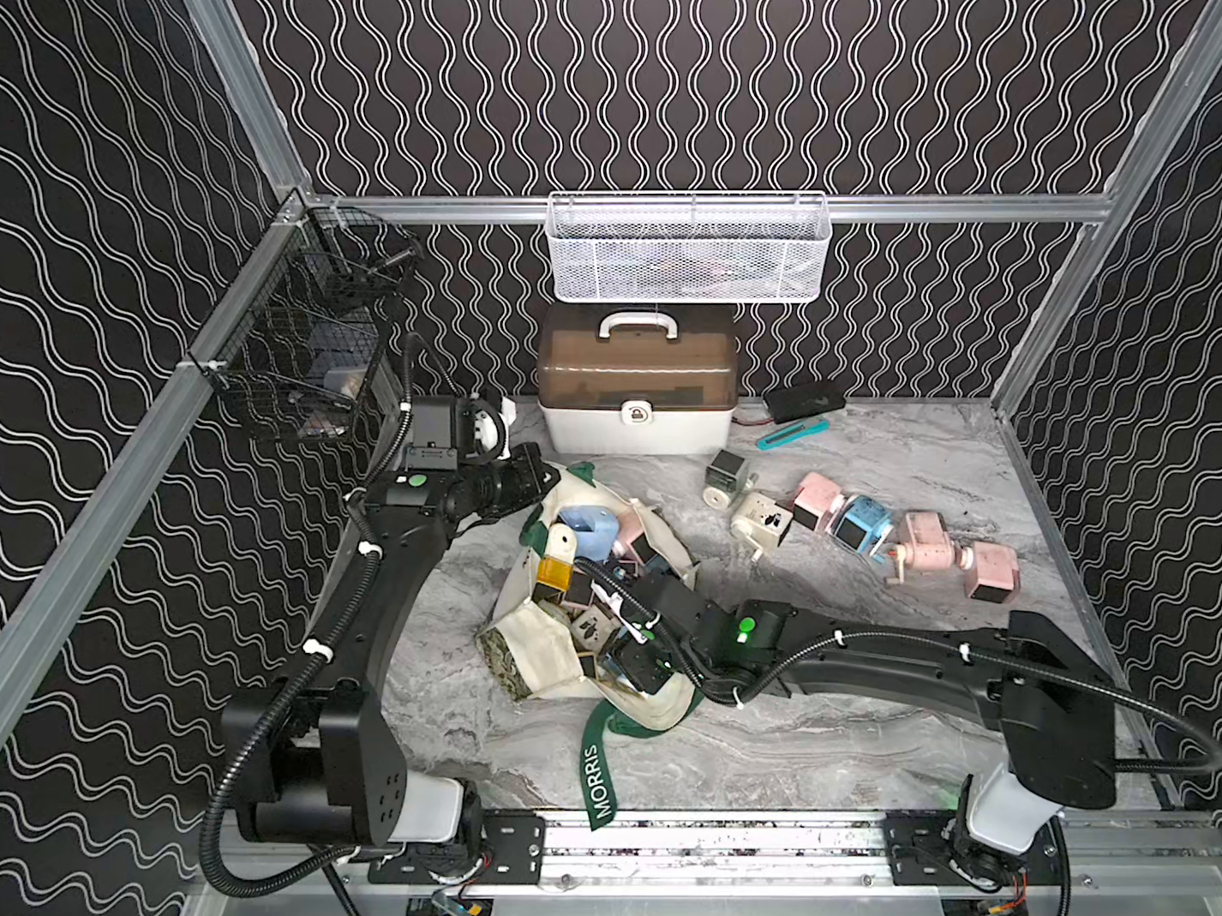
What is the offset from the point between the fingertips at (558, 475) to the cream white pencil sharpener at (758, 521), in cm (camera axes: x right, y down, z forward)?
28.6, 7.3, 16.9
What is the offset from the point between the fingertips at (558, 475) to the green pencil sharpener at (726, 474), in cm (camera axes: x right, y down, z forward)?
23.6, -0.1, 18.1
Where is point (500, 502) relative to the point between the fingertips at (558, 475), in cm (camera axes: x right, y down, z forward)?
-4.6, 2.8, -11.6
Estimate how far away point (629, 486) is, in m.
1.109
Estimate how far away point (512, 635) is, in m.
0.810
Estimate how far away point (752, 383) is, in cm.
125.0
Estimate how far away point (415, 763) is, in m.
0.824
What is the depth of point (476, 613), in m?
0.952
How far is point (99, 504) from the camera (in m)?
0.597
